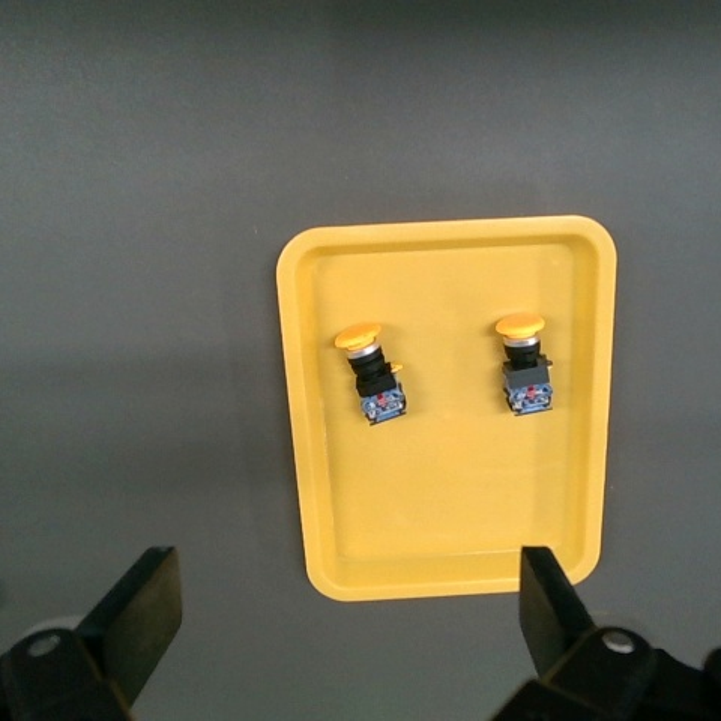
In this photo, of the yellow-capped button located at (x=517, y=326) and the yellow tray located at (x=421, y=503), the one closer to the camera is the yellow-capped button.
